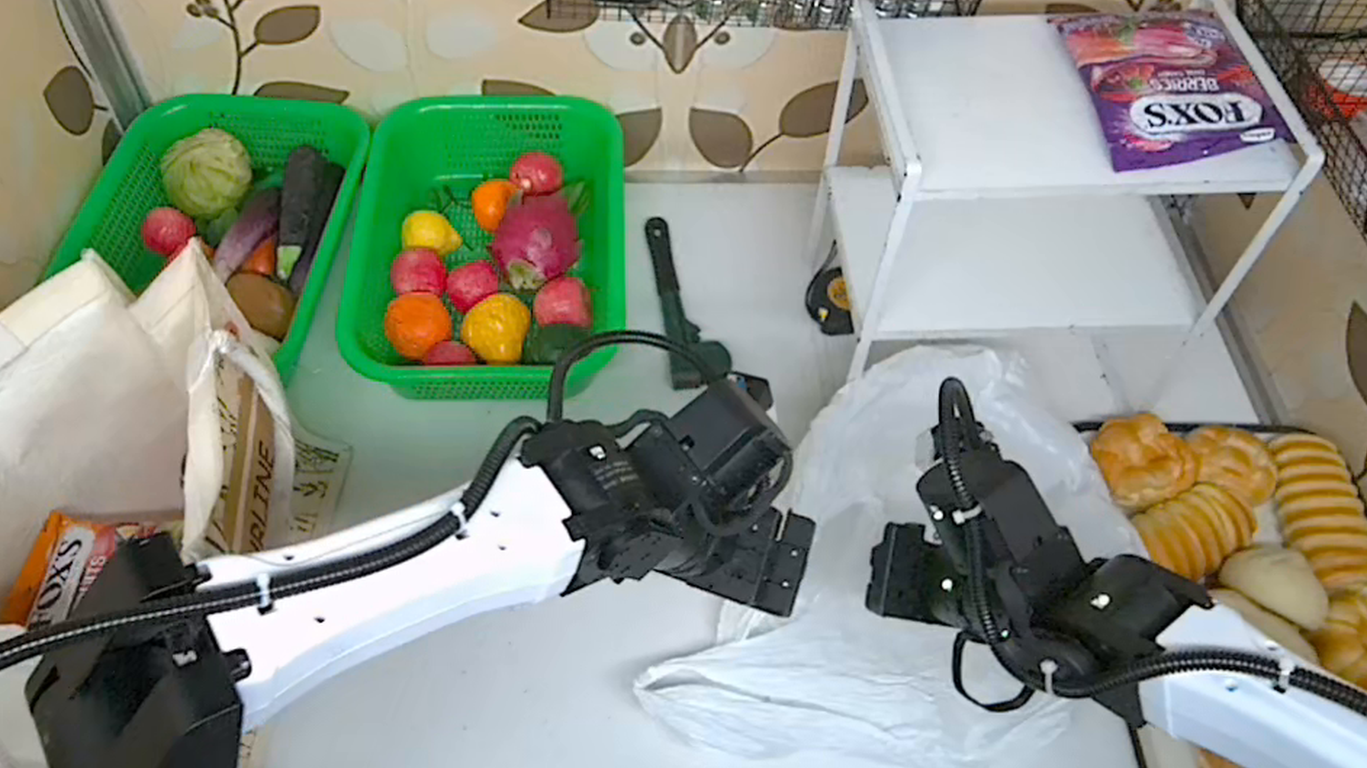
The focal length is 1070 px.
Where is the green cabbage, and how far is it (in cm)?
(206, 172), 111.9 cm
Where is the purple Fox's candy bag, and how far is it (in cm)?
(1170, 87), 78.8 cm
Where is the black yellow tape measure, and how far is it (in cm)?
(823, 296), 109.9 cm
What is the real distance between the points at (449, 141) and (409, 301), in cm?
22.9
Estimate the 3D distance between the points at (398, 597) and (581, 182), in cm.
76.4
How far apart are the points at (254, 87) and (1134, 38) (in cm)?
87.1
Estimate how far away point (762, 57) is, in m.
1.13
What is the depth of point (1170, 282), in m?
0.93
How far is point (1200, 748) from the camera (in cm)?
54.6
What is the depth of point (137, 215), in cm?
112.9
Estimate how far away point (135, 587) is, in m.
0.45
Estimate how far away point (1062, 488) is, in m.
0.92
